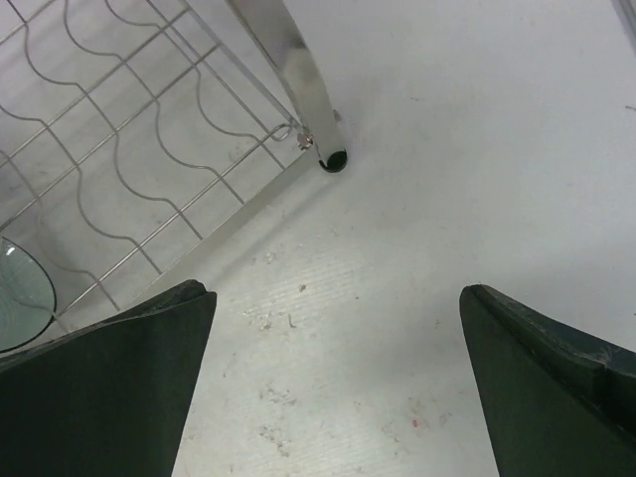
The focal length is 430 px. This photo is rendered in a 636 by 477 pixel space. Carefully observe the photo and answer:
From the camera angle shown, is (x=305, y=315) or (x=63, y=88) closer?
(x=305, y=315)

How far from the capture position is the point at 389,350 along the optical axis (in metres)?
0.32

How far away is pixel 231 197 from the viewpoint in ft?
1.18

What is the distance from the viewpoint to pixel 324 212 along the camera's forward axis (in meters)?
0.35

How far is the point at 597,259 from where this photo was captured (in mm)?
312

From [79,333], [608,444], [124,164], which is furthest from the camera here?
[124,164]

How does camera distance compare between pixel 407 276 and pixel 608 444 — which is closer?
pixel 608 444

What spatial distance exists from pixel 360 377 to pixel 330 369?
0.92 inches

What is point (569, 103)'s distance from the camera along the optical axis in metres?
0.33

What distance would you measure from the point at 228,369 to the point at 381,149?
212mm

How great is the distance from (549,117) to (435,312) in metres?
0.18

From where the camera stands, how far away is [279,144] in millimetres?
360

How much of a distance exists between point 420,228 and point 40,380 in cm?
29.3

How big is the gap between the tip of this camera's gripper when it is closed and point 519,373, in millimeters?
66

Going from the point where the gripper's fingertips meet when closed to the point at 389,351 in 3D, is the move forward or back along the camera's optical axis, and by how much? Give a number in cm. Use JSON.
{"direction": "forward", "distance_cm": 17.5}

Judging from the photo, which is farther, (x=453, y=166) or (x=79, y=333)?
(x=453, y=166)

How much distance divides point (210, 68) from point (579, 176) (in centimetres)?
31.7

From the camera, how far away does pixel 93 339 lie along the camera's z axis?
0.09 meters

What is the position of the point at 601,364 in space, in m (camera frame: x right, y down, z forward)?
(0.052, 0.023, 0.075)

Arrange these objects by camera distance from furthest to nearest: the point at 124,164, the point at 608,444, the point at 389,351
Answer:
1. the point at 124,164
2. the point at 389,351
3. the point at 608,444

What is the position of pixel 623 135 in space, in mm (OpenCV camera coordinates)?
(240, -81, 322)

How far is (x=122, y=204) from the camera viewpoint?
14.55 inches

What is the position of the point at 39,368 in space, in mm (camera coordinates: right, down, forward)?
(-48, 22, 77)

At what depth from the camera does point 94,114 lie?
38.5cm

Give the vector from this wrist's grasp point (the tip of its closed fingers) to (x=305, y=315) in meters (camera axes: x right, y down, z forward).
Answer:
(-0.015, 0.042, 0.188)

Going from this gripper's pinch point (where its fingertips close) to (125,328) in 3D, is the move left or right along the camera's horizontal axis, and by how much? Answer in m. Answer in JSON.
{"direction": "left", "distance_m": 0.050}

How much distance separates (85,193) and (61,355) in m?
0.33
